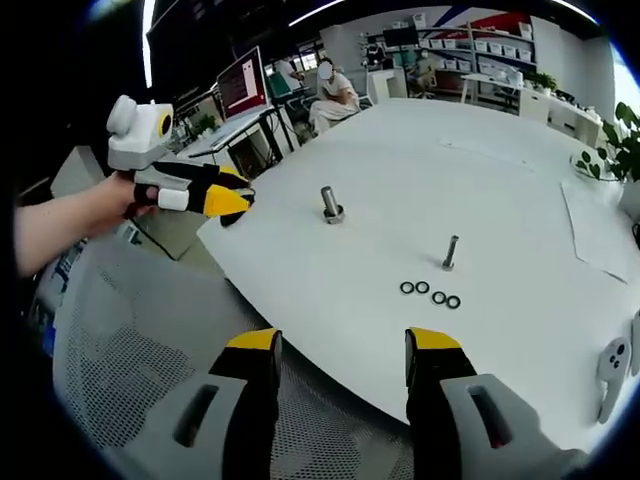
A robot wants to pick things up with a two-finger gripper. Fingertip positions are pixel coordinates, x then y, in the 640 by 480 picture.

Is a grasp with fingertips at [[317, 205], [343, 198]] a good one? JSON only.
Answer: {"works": true}

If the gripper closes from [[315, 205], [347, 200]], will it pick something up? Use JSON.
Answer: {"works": true}

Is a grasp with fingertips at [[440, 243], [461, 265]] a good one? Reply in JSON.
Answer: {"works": true}

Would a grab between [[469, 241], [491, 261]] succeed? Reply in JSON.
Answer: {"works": false, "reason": "misses"}

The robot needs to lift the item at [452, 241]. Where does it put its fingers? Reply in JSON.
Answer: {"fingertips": [[437, 248], [465, 258]]}

